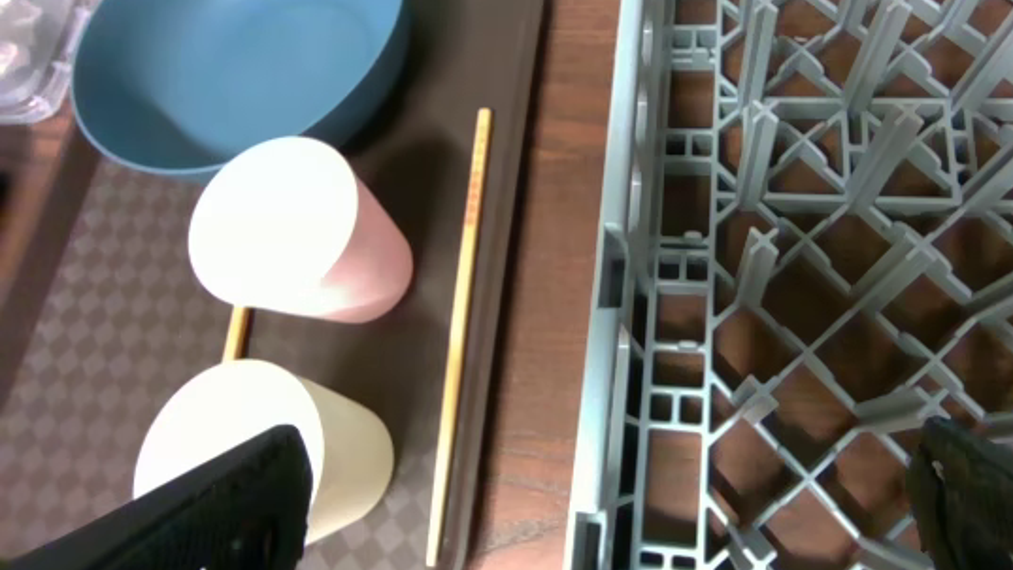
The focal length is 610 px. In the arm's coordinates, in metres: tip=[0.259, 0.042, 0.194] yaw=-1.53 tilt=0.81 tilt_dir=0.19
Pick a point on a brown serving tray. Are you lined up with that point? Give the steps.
Brown serving tray: pixel (123, 338)
Where the gripper would land, going straight down: (665, 484)
Offset right in the picture ~ -0.304 m
Offset up in the picture ~ 0.074 m
Picture right, in the arm's axes = (cos(yaw), sin(yaw)) = (cos(-1.53), sin(-1.53)) = (0.041, -0.999)
Picture up, in the arm's axes = (-sin(yaw), cos(yaw)) = (0.999, 0.041)
Move = offset right * picture right + offset up * picture up = -0.304 * (0.041, -0.999) + 0.074 * (0.999, 0.041) = (0.061, 0.307) m
New position = tip + move = (0.259, 0.042) + (0.061, 0.307) = (0.320, 0.349) m
Length of the move = sqrt(0.061**2 + 0.307**2) = 0.313 m
Lined up (within 0.02 m)? 0.313 >= 0.02, so no
